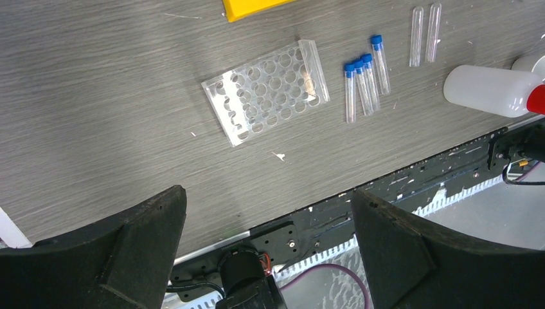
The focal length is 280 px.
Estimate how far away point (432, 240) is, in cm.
7.5
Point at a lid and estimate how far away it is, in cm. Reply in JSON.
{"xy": [536, 99], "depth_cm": 33.1}
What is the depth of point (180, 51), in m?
0.297
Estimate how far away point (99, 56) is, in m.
0.276
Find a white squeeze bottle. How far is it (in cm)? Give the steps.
Position in the image: (504, 93)
Edges: (492, 112), (497, 69)
Size in pixels = sqrt((497 - 492)**2 + (112 - 69)**2) = 43 px
True size ~ 5.8 cm
Depth = focal length * true size / size in pixels = 280 * 5.8 / 43 = 37.8 cm
